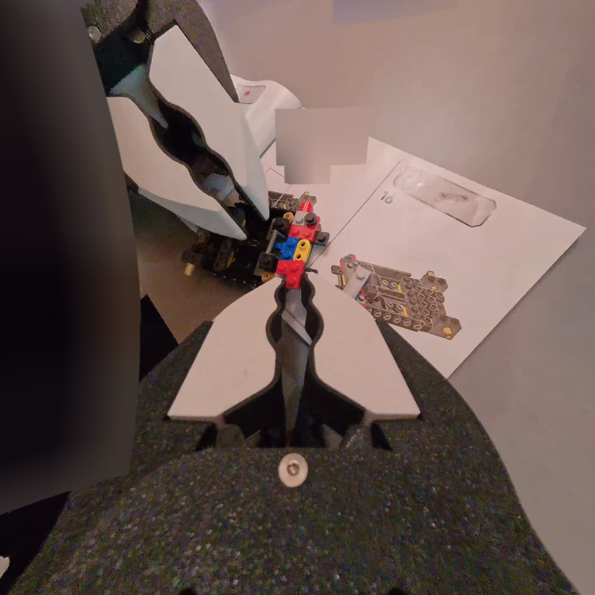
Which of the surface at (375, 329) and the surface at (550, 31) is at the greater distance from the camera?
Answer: It's the surface at (550, 31).
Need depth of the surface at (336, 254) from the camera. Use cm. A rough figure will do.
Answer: Close to 16 centimetres.
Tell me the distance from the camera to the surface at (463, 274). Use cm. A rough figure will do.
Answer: Roughly 13 centimetres.
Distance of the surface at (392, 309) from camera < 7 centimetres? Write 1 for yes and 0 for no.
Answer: 0
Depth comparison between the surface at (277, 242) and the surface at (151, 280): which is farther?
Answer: My answer is the surface at (151, 280).
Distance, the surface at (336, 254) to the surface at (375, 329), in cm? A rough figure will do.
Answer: 8 centimetres or so.
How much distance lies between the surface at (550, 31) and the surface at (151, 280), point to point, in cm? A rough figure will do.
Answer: I'd say 31 centimetres.
